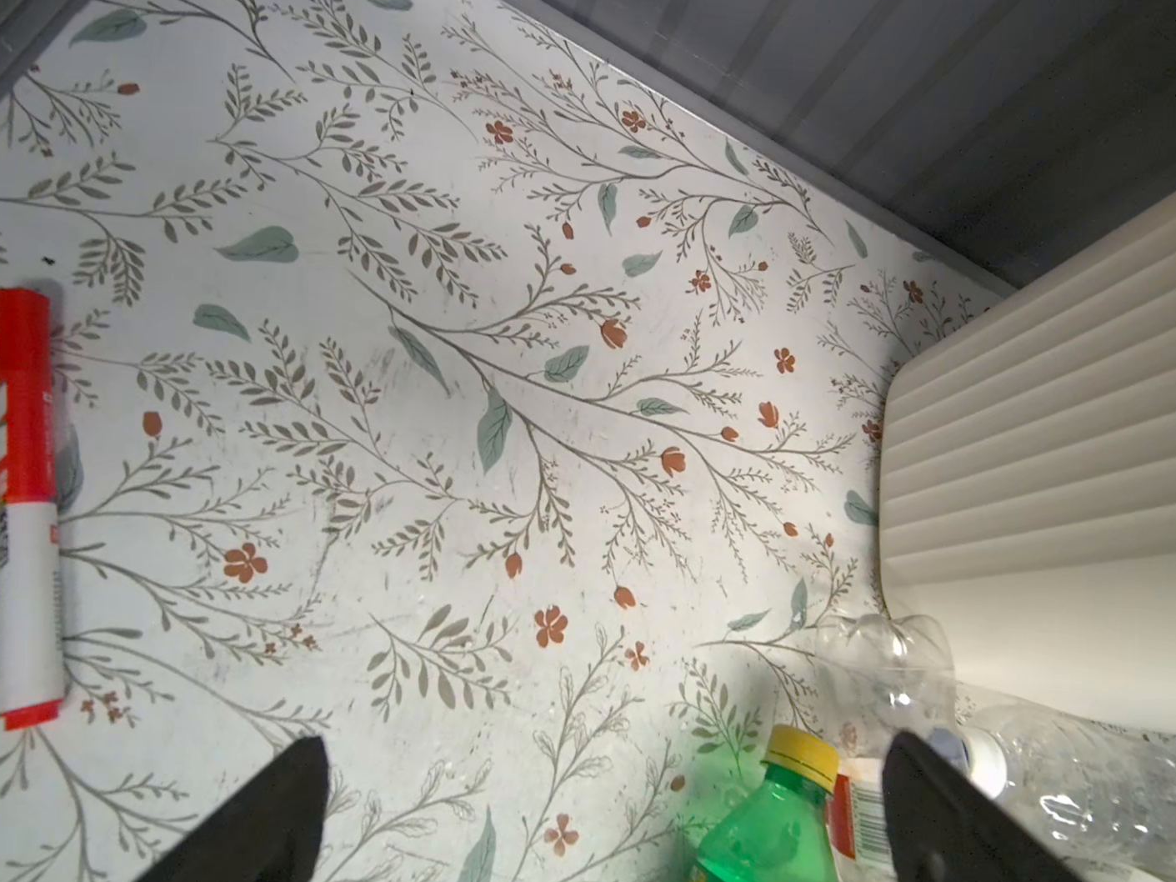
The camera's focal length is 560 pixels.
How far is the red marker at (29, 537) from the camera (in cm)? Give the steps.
Physical size ~ 14.3 cm
Edges: (26, 290), (32, 726)
Apparent size = sqrt((32 - 26)**2 + (726 - 290)**2) = 436 px
Distance from the camera = focal length * physical size / apparent size = 560 * 14.3 / 436 = 18.4 cm
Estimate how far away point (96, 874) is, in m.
0.18
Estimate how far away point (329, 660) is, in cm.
22.4
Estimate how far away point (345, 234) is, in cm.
27.3
